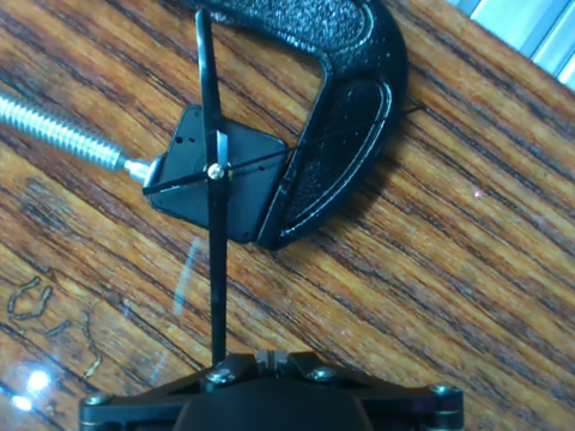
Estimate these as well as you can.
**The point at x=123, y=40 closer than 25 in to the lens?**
yes

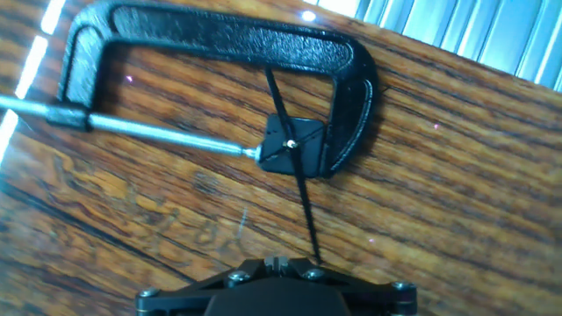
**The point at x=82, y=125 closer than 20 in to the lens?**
yes

